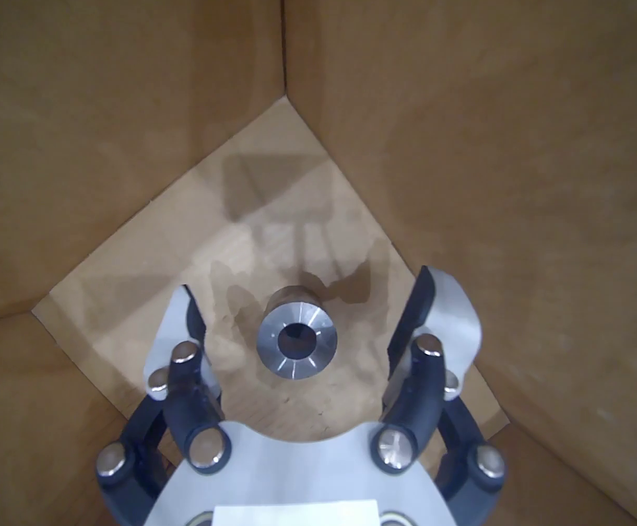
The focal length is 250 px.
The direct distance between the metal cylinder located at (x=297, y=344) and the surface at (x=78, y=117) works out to 12.2 centimeters.
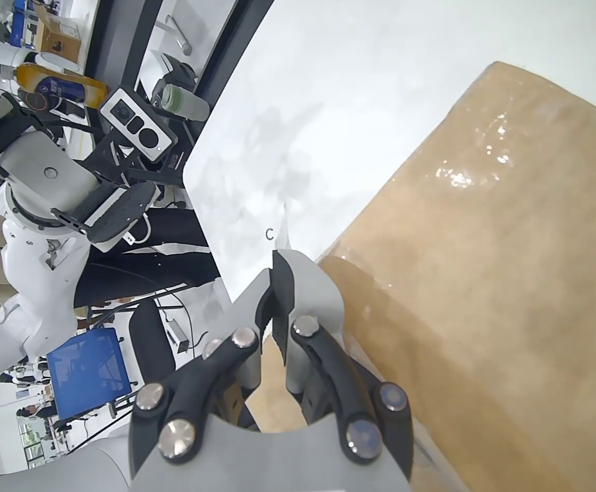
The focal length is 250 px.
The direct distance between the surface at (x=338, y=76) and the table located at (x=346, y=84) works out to 1.8 centimeters.
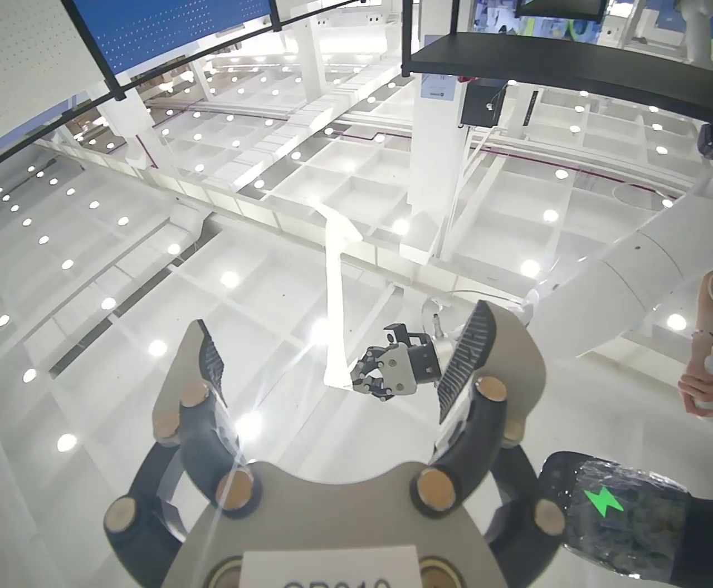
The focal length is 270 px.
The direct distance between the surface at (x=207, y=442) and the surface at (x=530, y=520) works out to 8.5 centimeters.
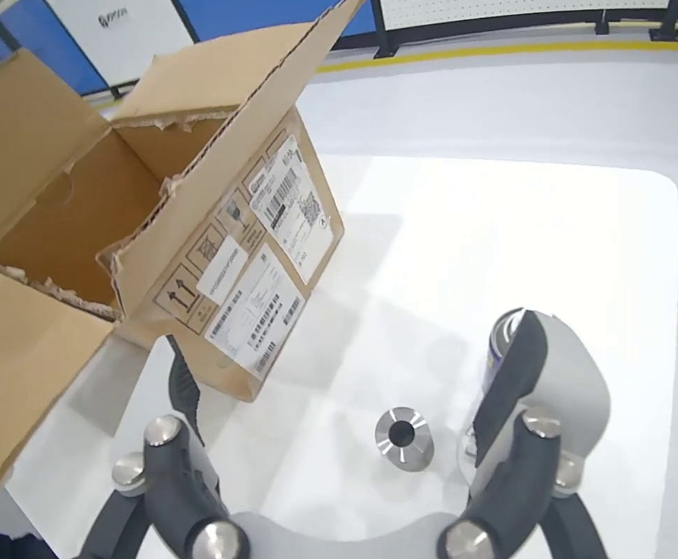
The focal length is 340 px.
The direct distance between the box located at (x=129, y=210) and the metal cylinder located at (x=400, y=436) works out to 47.7 centimeters.
